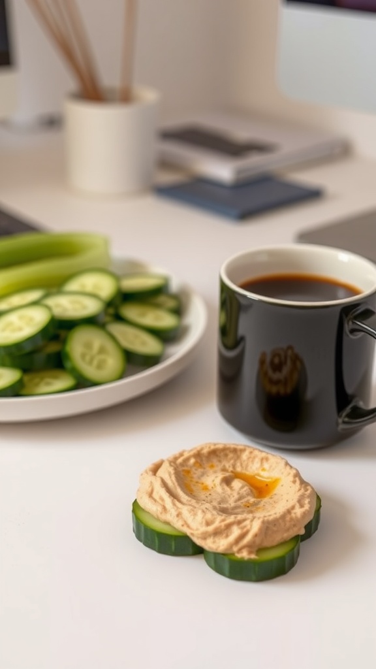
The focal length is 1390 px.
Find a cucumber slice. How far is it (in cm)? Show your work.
Position in the image: (258, 564)
Endpoints: (211, 568), (298, 556)
Size in the image = √((298 - 211)² + (568 - 556)²) = 88 px
Real size ≈ 4.7 cm
Distance from the camera = focal length × real size / size in the image = 1390 × 4.7 / 88 = 74.2 cm
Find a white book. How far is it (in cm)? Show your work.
Position in the image: (241, 145)
Endpoints: (157, 146), (346, 146)
Size in the image = 346 - 157 = 189 px
Real size ≈ 18.2 cm
Distance from the camera = focal length × real size / size in the image = 1390 × 18.2 / 189 = 133.9 cm
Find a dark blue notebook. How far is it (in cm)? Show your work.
Position in the image: (240, 195)
Endpoints: (158, 194), (322, 193)
Size in the image = √((322 - 158)² + (194 - 193)²) = 164 px
Real size ≈ 14.5 cm
Distance from the camera = focal length × real size / size in the image = 1390 × 14.5 / 164 = 122.9 cm
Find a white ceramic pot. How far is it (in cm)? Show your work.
Position in the image: (111, 143)
Endpoints: (87, 191), (140, 88)
Size in the image = √((140 - 87)² + (191 - 88)²) = 116 px
Real size ≈ 10.4 cm
Distance from the camera = focal length × real size / size in the image = 1390 × 10.4 / 116 = 124.6 cm
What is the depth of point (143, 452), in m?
0.846
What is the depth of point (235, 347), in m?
0.836
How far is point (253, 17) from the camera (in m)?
1.464
